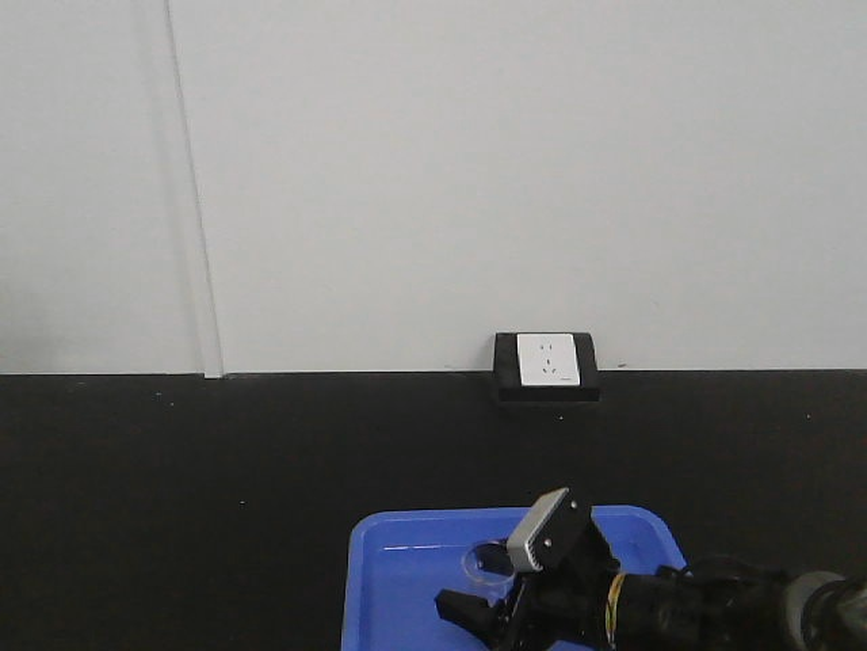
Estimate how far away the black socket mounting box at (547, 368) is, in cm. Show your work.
Endpoints: (547, 332), (547, 403)
Real size: about 11.0 cm
Size in pixels = 403 - 332 = 71 px
Focal length: about 670 px
Distance from the camera = focal length * real size / size in pixels = 670 * 11.0 / 71 = 103.8 cm
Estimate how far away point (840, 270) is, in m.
0.99
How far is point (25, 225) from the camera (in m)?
0.94
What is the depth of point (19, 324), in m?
1.00
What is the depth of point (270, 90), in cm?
87.8
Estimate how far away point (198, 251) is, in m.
0.95
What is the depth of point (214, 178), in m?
0.92
